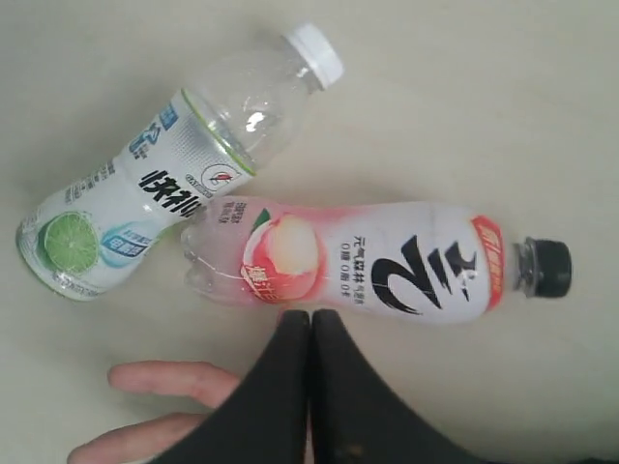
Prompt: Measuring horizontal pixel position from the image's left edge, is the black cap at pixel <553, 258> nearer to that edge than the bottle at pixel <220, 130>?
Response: no

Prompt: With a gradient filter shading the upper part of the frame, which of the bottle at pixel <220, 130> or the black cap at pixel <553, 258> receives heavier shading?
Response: the bottle

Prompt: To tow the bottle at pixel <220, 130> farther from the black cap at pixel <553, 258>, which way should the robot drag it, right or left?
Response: left

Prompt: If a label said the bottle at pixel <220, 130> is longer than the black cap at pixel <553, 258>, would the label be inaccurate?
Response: no

